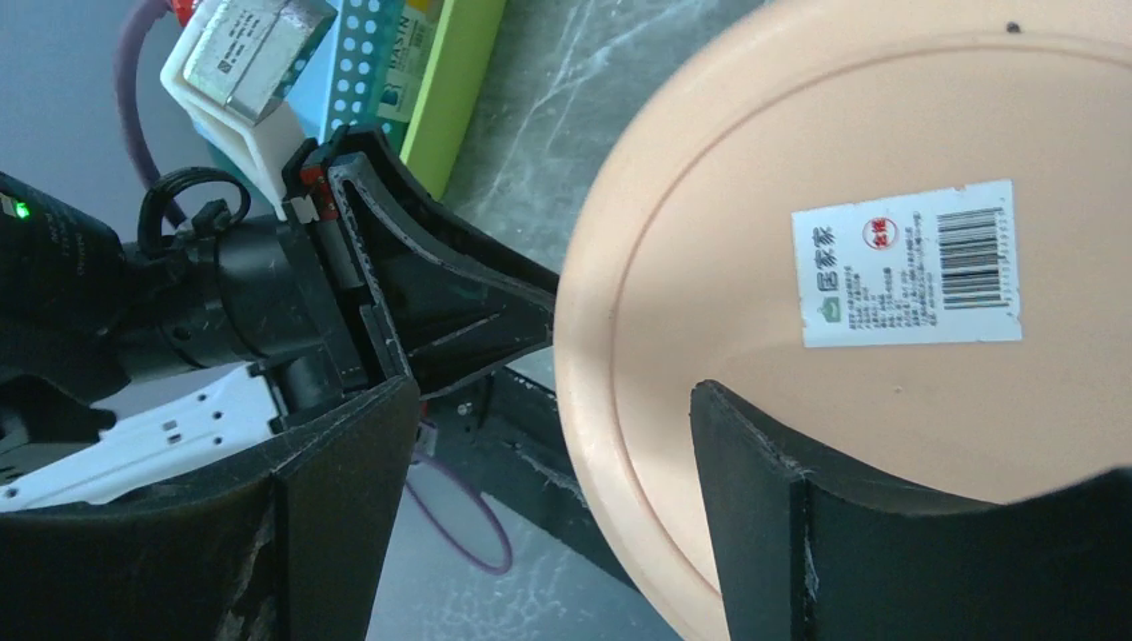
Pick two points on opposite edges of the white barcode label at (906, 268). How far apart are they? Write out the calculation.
Actual size ≈ 3.3 cm
Edge pixels: (901, 197), (912, 344)
Size in pixels = √((912 - 901)² + (344 - 197)²) = 147 px
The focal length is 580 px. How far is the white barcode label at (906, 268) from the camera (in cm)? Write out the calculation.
Distance = focal length × actual size / size in pixels = 580 × 3.3 / 147 = 13.0 cm
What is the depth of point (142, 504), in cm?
7.0
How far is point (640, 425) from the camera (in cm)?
17.0
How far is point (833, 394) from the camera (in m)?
0.140
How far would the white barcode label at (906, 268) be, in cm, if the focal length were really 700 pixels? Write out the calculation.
Distance = focal length × actual size / size in pixels = 700 × 3.3 / 147 = 15.7 cm
